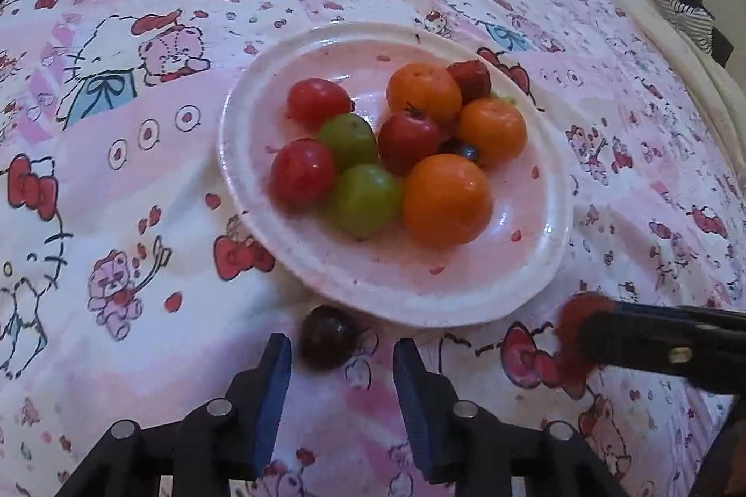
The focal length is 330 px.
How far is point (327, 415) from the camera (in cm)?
12.4
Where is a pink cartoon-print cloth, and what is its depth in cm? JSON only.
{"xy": [89, 282], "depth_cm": 12.4}
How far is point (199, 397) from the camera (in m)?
0.108
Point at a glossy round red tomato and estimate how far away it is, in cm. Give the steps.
Position in the image: (304, 173)
Edges: (276, 199), (327, 148)
Span in pixels = sqrt((327 - 276)^2 + (199 - 148)^2) = 72 px
Physical span: about 3.1 cm
Distance = focal length * physical span / span in pixels = 330 * 3.1 / 72 = 14.2 cm
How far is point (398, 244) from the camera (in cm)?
15.6
